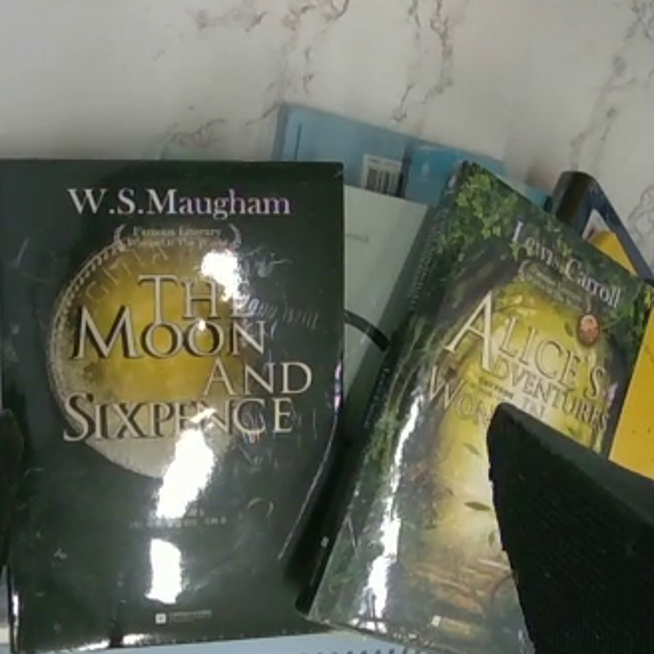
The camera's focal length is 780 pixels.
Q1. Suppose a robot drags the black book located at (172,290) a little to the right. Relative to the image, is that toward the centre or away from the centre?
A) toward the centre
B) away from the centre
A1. A) toward the centre

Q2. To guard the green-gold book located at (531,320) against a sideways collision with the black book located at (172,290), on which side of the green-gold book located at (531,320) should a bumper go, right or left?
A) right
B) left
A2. B) left

